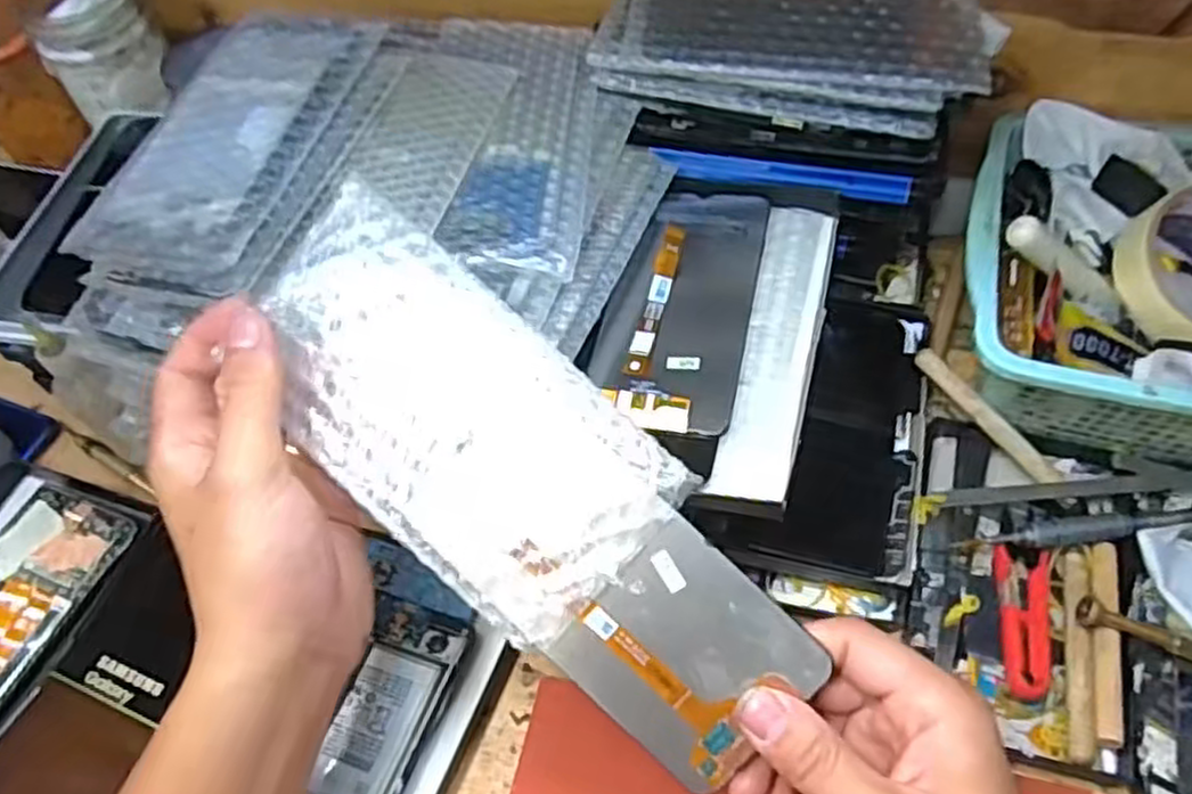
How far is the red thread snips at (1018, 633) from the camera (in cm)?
40.1
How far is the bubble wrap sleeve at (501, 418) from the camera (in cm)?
30.8
